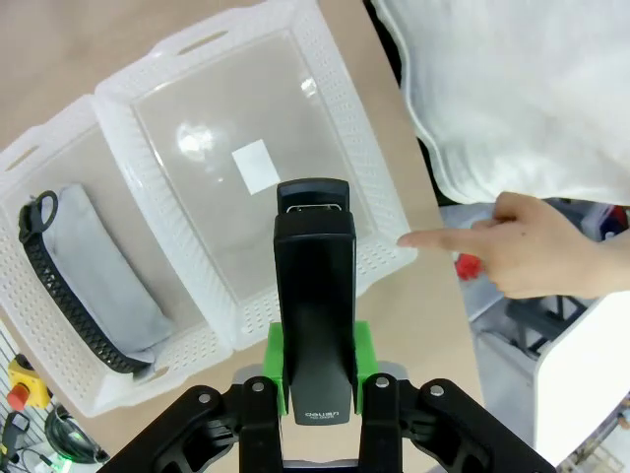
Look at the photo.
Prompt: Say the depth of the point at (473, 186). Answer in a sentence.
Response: The depth of the point at (473, 186) is 47.6 centimeters.

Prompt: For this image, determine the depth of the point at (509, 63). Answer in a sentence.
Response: The point at (509, 63) has a depth from the camera of 29.5 centimeters.

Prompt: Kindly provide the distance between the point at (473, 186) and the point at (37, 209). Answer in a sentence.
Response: A straight line from the point at (473, 186) to the point at (37, 209) would be 53.5 centimeters long.

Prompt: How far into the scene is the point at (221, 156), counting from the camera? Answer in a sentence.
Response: The z-distance from the camera to the point at (221, 156) is 35.9 centimeters.

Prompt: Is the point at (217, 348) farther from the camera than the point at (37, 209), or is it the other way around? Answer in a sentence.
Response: Of the point at (217, 348) and the point at (37, 209), the one with the larger depth is the point at (217, 348).

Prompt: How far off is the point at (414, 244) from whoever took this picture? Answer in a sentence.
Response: The camera is separated from the point at (414, 244) by 30.5 centimeters.

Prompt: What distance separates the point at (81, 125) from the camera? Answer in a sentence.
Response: The point at (81, 125) sits 29.1 centimeters from the camera.

